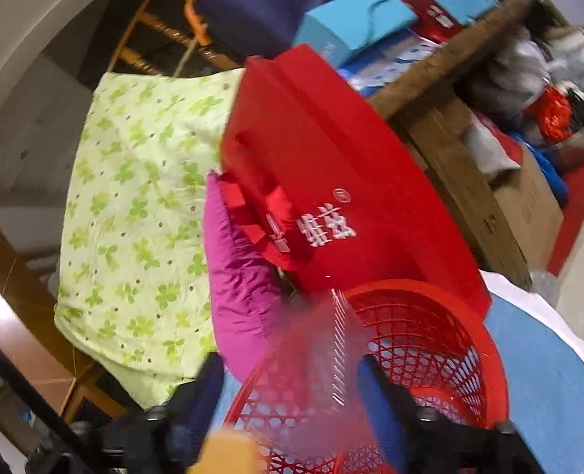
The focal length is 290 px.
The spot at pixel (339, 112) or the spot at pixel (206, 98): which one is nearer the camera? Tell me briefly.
the spot at pixel (339, 112)

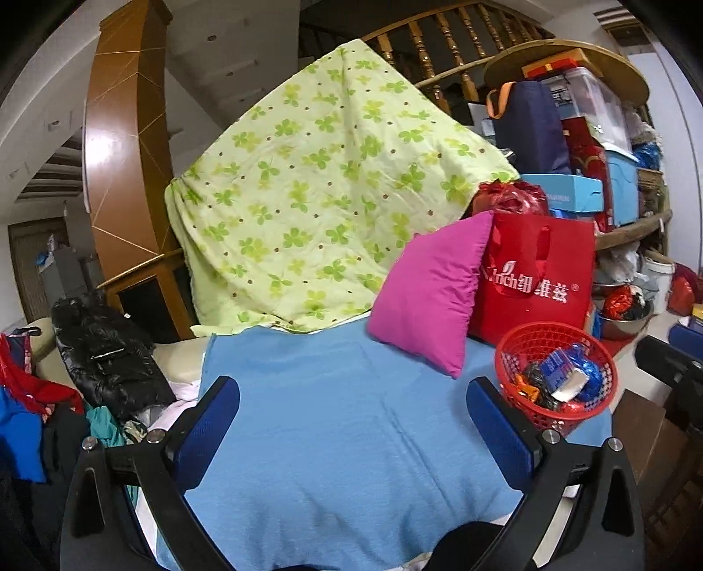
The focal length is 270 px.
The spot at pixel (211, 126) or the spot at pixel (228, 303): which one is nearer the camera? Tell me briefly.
the spot at pixel (228, 303)

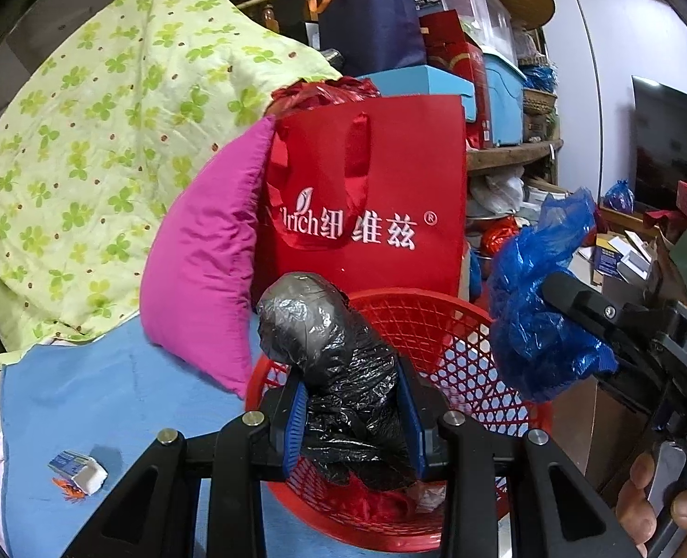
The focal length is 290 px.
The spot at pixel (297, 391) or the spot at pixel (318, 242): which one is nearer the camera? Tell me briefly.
the spot at pixel (297, 391)

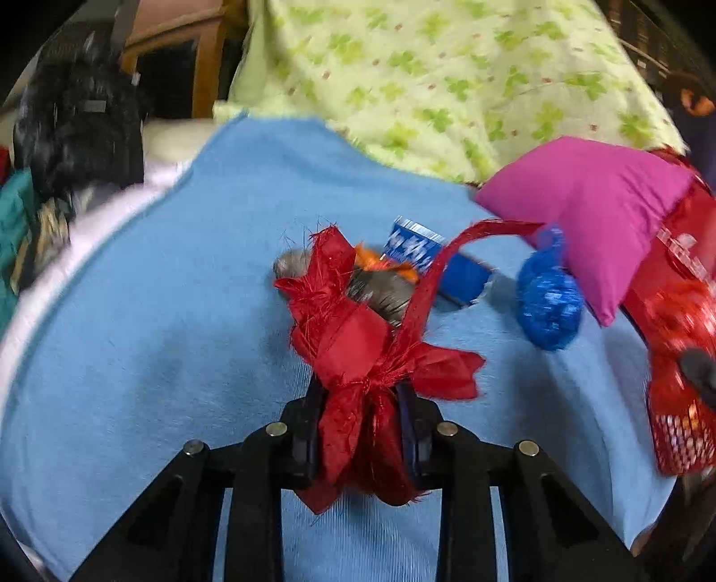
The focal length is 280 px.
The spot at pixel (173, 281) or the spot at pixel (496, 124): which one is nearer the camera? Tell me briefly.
the spot at pixel (173, 281)

